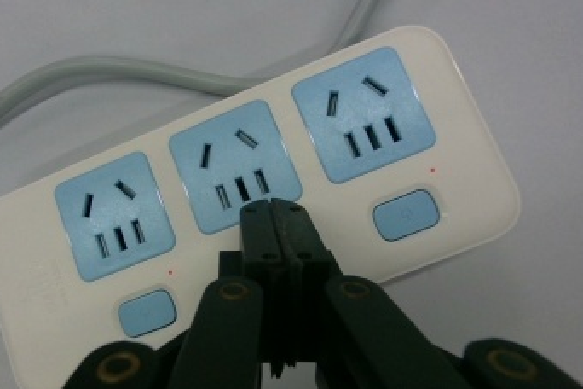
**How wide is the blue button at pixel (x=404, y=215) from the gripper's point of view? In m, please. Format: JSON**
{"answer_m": 0.011}

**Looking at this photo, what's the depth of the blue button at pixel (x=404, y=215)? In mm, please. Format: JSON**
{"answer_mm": 108}

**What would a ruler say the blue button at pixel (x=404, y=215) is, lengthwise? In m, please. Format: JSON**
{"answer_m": 0.018}

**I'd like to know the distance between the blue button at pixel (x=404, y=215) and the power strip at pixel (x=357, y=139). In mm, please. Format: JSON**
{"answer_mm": 27}

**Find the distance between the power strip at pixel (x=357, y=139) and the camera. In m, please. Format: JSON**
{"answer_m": 0.112}

